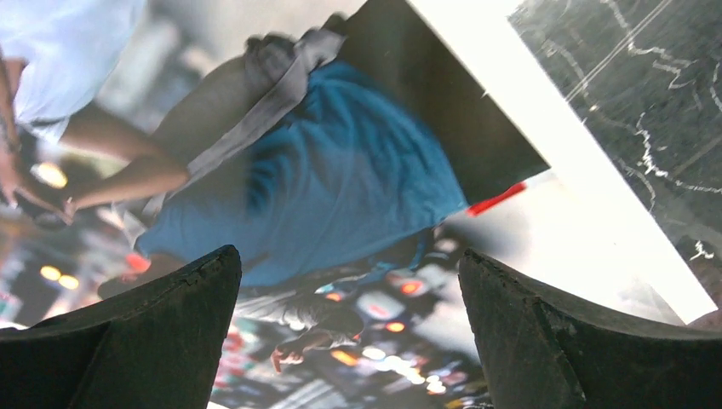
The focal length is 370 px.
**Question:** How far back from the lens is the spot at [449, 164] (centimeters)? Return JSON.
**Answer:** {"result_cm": 14.2}

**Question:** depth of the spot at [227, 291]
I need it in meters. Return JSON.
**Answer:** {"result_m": 0.134}

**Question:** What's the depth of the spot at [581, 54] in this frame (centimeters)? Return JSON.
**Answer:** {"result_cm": 11.9}

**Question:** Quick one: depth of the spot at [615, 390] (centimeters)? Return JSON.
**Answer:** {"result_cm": 6.1}

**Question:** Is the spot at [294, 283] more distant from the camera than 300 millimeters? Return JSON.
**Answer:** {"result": false}

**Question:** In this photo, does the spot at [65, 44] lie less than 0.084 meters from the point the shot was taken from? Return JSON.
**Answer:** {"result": false}

